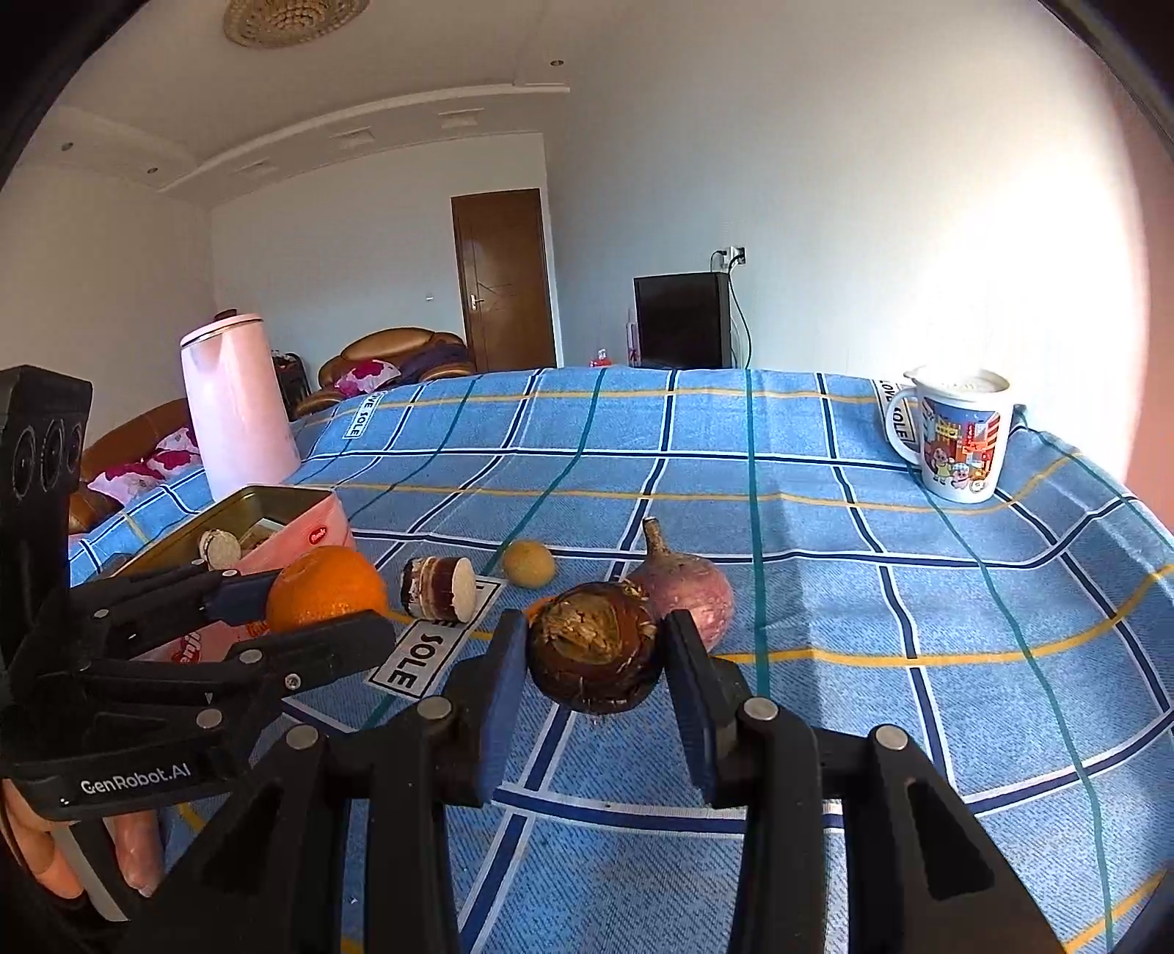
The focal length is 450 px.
> If this photo were rotated 180 degrees, which side would the small orange @ (328, 581) be on, right or left?
right
> Using column numbers that increase to the right, is the column of the dark brown fruit @ (593, 657) the smaller number compared with the small orange @ (328, 581)?
no
> Does the small yellow-brown fruit @ (527, 564) fail to be nearer the camera than the small orange @ (328, 581)?
yes
